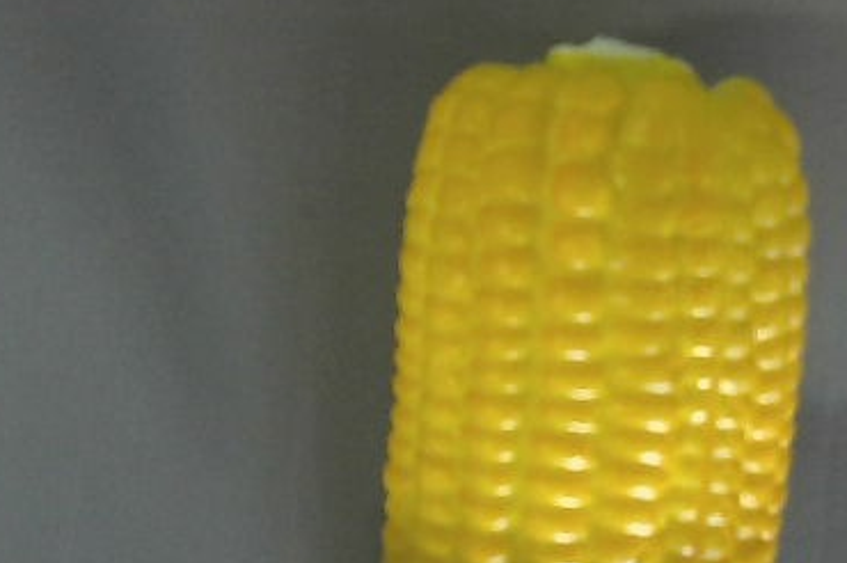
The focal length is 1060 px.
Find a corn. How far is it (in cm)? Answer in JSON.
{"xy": [605, 262], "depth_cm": 11.6}
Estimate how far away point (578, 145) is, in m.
0.118
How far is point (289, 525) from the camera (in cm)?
16.6
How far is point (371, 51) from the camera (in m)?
0.159
